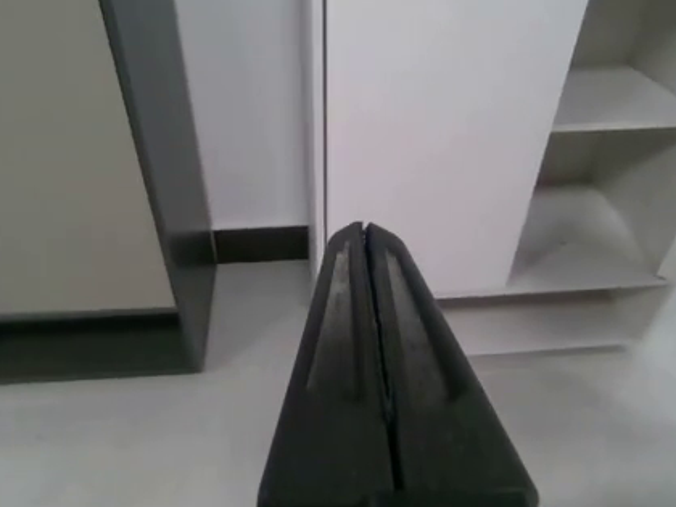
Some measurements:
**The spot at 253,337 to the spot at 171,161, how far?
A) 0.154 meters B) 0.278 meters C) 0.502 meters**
B) 0.278 meters

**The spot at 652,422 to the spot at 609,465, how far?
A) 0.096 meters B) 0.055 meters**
A) 0.096 meters

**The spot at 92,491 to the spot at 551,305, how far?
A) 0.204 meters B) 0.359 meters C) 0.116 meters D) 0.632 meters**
D) 0.632 meters

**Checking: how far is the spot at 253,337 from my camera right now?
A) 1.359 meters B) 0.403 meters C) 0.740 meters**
C) 0.740 meters

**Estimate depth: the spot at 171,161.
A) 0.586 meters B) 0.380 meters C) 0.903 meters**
A) 0.586 meters

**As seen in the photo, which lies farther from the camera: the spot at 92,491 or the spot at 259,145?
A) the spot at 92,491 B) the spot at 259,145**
B) the spot at 259,145

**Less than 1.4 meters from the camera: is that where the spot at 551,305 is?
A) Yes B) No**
A) Yes

